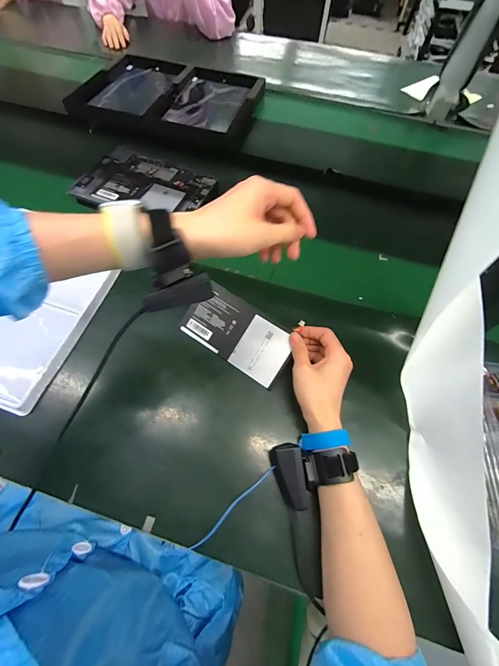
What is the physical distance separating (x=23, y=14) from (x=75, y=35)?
22.3 cm

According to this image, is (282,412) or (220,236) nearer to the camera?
(220,236)

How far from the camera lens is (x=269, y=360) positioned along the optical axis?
420 millimetres

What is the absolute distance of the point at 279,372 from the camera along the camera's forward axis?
0.42 m

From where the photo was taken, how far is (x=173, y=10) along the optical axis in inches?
42.49

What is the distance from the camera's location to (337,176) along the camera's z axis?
64.3 cm

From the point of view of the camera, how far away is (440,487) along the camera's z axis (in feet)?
1.17

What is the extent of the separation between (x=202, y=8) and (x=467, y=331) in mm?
1280

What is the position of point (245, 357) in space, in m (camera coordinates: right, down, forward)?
(-0.006, 0.036, 0.430)

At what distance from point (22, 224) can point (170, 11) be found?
1.41 metres

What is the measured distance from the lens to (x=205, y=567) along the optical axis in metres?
0.40

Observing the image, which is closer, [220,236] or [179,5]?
[220,236]

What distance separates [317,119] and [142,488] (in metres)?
0.96

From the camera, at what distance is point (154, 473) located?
383 mm

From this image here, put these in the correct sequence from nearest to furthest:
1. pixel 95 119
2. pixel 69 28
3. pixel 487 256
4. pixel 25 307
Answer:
1. pixel 487 256
2. pixel 25 307
3. pixel 95 119
4. pixel 69 28

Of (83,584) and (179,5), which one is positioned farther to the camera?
(179,5)

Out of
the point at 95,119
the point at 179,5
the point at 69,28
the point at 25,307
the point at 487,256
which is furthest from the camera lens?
the point at 69,28

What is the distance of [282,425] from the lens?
0.40 m

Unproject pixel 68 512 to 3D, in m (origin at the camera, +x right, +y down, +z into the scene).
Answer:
(-0.266, 0.263, 0.427)

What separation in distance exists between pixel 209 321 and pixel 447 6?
2.71m

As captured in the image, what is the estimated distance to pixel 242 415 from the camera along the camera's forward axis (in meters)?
0.42

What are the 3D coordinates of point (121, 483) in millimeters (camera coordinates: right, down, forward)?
(-164, 193, 373)

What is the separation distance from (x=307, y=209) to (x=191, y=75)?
794 mm
